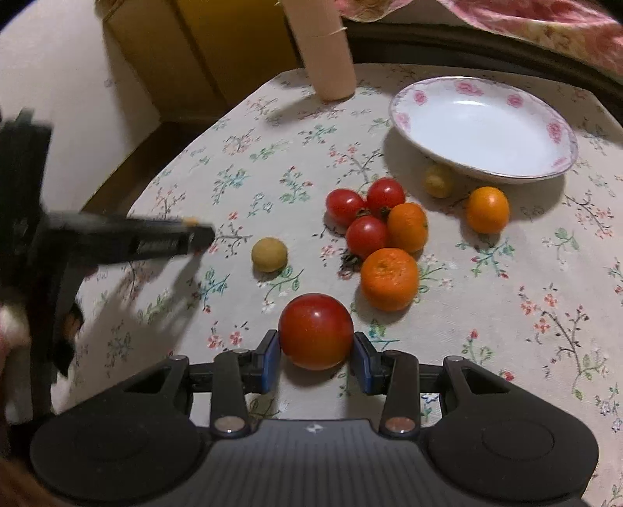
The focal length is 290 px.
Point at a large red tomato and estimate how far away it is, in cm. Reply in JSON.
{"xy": [316, 331], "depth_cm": 12.5}
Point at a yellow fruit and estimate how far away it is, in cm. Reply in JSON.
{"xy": [439, 179], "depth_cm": 19.0}
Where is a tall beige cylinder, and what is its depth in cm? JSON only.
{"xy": [327, 51], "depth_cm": 26.7}
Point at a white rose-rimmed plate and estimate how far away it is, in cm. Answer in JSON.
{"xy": [483, 124], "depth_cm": 23.0}
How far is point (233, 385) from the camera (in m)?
0.074
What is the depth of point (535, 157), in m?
0.191
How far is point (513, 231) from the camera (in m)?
0.175
